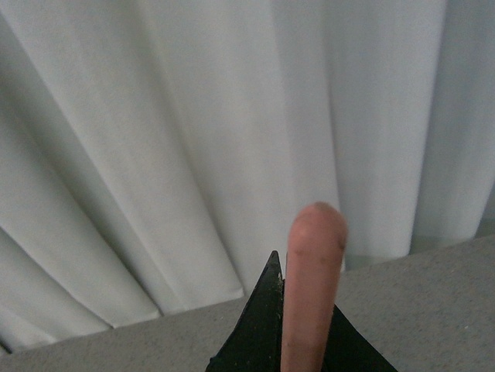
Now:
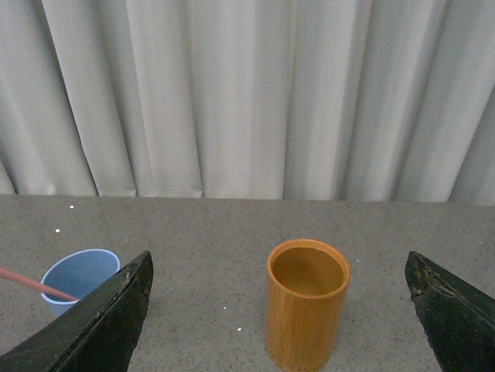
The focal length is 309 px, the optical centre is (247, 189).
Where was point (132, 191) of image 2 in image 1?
[154, 313]
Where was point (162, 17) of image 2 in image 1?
[129, 117]
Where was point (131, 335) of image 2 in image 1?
on the gripper
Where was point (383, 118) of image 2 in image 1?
[469, 143]
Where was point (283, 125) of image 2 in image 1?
[336, 193]
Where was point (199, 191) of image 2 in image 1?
[238, 290]
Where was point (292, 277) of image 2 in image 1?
out of view
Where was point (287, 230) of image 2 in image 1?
[380, 334]
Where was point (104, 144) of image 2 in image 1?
[101, 285]
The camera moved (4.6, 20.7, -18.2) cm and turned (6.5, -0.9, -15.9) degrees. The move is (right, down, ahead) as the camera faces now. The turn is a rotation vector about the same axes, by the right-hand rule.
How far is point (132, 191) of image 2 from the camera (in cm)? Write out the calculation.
In image 1: (154, 313)
Lens distortion: small
With the camera's turn undone = (154, 313) rotated by (-6.5, 0.9, 15.9) degrees = (118, 323)
Shift in y = 323 − 191 = 132 px
Pixels from centre = 323 − 189 = 134 px
Depth = (focal length × move down − pixels from centre × move ahead) ÷ shift = (309 × 20.7 − 134 × (-18.2)) ÷ 132 = (6396.3 − (-2438.8)) ÷ 132 = 8835.1 ÷ 132 = 66.9 cm
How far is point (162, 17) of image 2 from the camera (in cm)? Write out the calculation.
In image 1: (129, 117)
Lens distortion: small
With the camera's turn undone = (129, 117) rotated by (-6.5, 0.9, 15.9) degrees = (156, 125)
Shift in y = 125 − 17 = 108 px
Pixels from centre = 125 − 189 = -64 px
Depth = (focal length × move down − pixels from centre × move ahead) ÷ shift = (309 × 20.7 − (-64) × (-18.2)) ÷ 108 = (6396.3 − 1164.8) ÷ 108 = 5231.5 ÷ 108 = 48.4 cm
